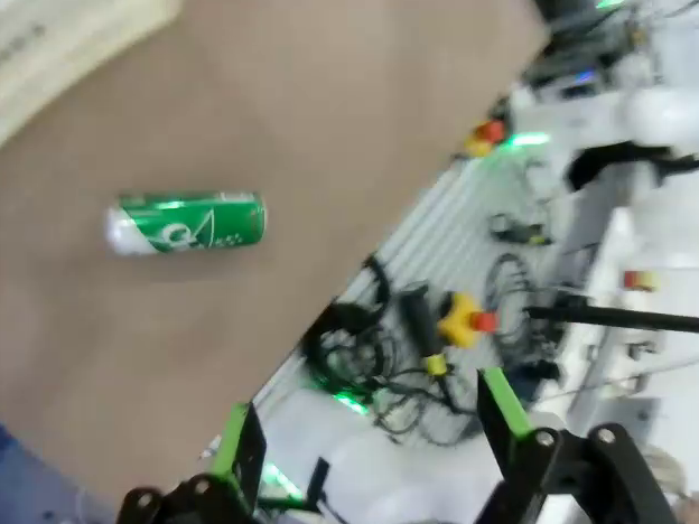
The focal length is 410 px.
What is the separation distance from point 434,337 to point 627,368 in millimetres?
959

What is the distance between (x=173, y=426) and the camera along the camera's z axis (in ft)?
1.157

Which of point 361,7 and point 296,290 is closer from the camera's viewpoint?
point 296,290

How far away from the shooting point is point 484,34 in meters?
0.646

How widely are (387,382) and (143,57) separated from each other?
0.522 m

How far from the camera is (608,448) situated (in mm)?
81

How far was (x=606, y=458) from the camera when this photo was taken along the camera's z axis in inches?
3.08

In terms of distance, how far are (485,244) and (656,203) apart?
9.941ft

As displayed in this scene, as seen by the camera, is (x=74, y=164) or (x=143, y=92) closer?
(x=74, y=164)

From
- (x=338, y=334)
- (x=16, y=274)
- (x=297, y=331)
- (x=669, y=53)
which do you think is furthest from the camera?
(x=669, y=53)

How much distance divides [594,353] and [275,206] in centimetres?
97.0

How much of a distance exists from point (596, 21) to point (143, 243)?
8.475ft

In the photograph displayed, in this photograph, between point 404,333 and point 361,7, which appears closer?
point 361,7

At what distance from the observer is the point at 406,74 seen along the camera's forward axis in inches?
20.76

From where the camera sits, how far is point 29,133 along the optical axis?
26.8 centimetres

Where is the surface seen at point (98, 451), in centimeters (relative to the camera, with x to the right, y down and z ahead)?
(-24.3, 18.3, 30.8)

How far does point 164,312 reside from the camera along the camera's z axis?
35.1 centimetres

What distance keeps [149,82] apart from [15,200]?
0.557 feet

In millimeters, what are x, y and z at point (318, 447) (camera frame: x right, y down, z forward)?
(-37, 221, 449)

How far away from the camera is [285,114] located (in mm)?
422

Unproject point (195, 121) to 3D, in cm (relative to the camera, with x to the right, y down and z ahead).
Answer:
(-15.2, -13.9, 36.4)

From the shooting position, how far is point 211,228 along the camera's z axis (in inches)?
13.01

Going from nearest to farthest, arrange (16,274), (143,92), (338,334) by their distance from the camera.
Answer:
(16,274)
(143,92)
(338,334)
